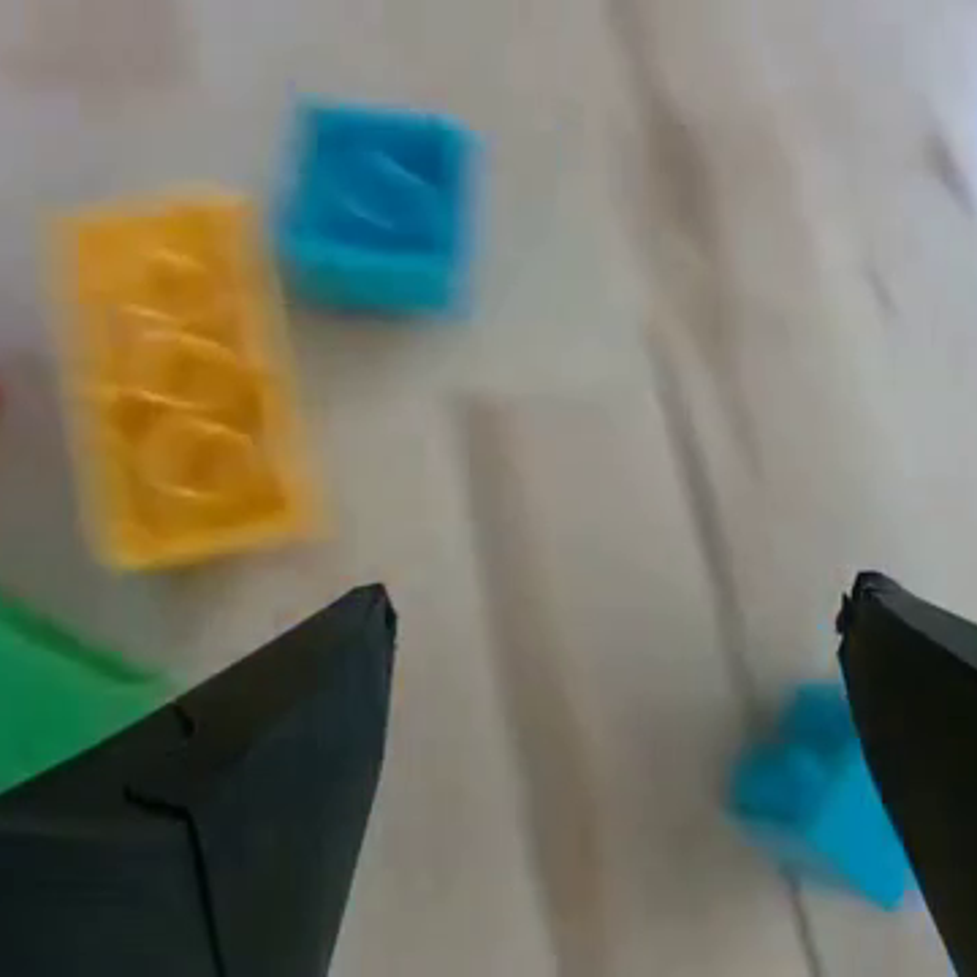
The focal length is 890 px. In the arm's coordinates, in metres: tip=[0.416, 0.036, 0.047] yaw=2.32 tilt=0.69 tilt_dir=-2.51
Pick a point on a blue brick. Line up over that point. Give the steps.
Blue brick: at (829, 788)
Spot straight below the gripper: (575, 683)
Offset right in the image ≈ 0.036 m
Offset up in the image ≈ -0.019 m
Image right, in the arm's axes = (cos(yaw), sin(yaw)) = (cos(2.32), sin(2.32)) = (-0.681, 0.732)
Image up, in the arm's axes = (-sin(yaw), cos(yaw)) = (-0.732, -0.681)
Move = offset right × image right + offset up × image up = 0.036 × (-0.681, 0.732) + (-0.019) × (-0.732, -0.681) = (-0.011, 0.039) m
New position = tip + move = (0.416, 0.036) + (-0.011, 0.039) = (0.405, 0.075) m
Distance to move = √((-0.011)² + 0.039²) = 0.041 m
Lined up before the move (within 0.02 m)? 0.041 ≥ 0.02, so no
